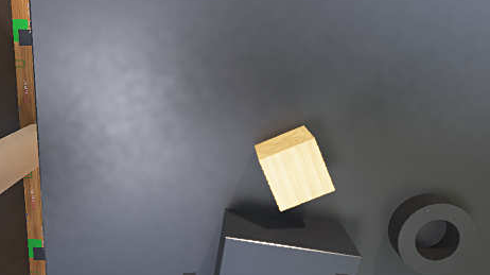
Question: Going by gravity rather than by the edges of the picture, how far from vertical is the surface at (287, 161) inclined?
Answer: About 90°

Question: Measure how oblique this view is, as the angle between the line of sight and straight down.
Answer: About 14°

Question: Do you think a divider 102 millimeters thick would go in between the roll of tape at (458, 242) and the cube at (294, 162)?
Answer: No

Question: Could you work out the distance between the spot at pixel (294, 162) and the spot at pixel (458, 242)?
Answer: About 142 millimeters

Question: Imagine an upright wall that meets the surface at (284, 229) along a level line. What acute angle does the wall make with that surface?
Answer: About 0°

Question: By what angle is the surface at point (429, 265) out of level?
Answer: About 1°

